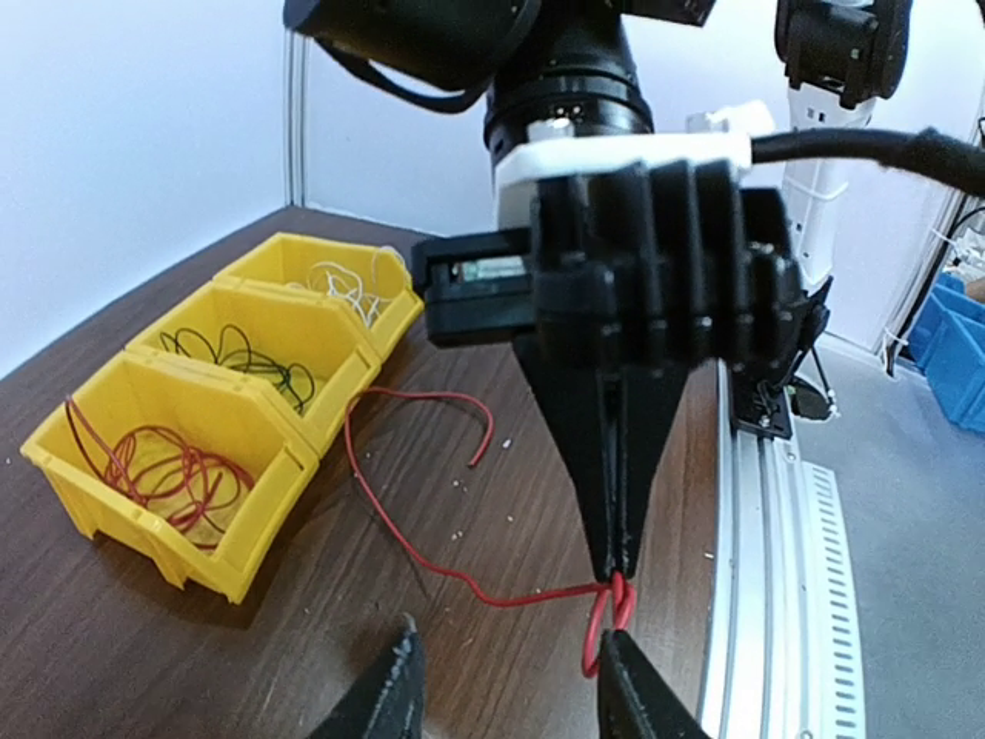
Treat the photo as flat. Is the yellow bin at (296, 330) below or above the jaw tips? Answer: In the photo, the yellow bin at (296, 330) is above the jaw tips.
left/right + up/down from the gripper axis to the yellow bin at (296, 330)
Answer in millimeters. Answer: Move 186 millimeters to the left and 44 millimeters down.
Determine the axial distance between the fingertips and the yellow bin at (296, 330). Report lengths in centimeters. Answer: About 34.0 centimeters.
